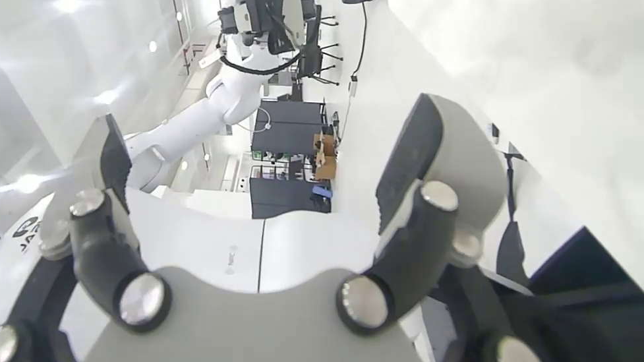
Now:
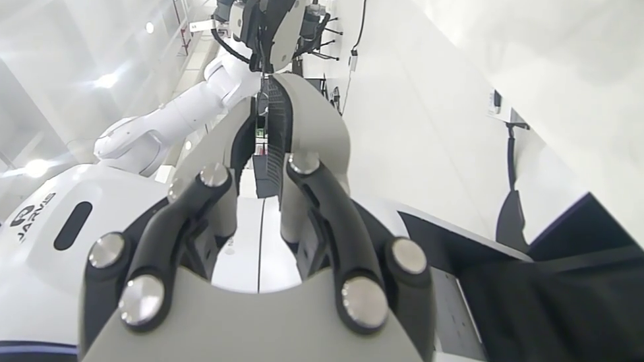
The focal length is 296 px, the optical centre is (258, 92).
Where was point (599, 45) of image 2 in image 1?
[583, 80]
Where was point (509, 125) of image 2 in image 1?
[508, 156]
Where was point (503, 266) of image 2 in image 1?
[504, 299]
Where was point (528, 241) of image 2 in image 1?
[528, 274]
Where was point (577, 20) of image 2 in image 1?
[562, 57]
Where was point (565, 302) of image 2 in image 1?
[566, 338]
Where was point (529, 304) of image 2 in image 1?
[530, 339]
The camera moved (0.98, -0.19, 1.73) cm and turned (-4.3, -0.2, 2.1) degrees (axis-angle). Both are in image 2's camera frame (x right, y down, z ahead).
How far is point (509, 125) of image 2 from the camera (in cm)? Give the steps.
In image 1: (508, 156)
Lens distortion: small
Corrected for the turn = (508, 156) rotated by (4.3, 0.2, -2.1) degrees = (508, 124)
Shift in x = 508 - 509 = -1 px, too small to triangulate
Depth ≈ 110.1 cm
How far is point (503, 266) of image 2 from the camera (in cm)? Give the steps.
In image 1: (504, 299)
Lens distortion: small
Corrected for the turn = (504, 299) rotated by (4.3, 0.2, -2.1) degrees = (501, 259)
Shift in y = 259 - 266 = -7 px, too small to triangulate
Depth ≈ 55.1 cm
